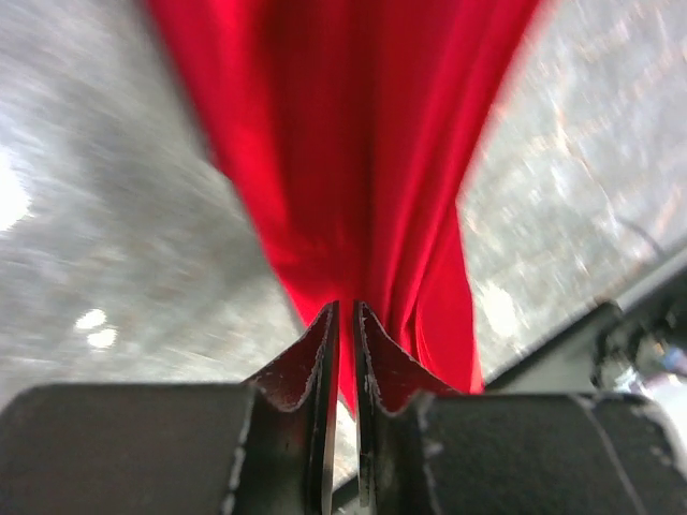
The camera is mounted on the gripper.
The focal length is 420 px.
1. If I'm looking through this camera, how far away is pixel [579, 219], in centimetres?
I'd estimate 25.8 centimetres.
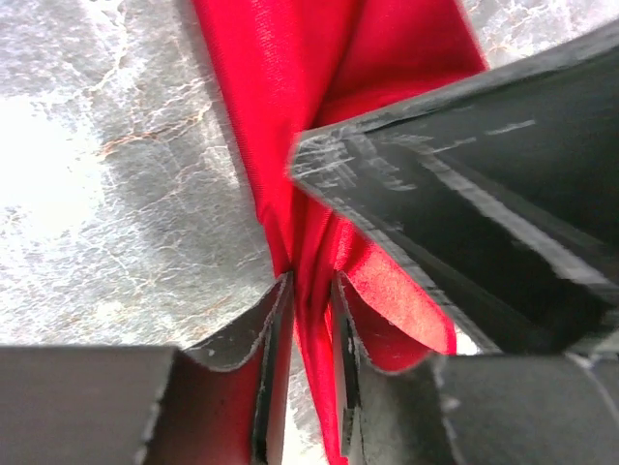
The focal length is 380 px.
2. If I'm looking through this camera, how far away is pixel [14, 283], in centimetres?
I'd estimate 11.4 centimetres.
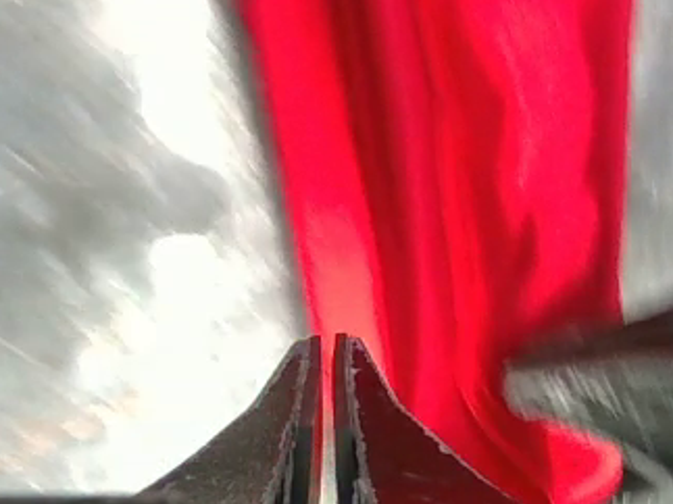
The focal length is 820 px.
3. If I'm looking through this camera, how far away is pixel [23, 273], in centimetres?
I'd estimate 15.6 centimetres.
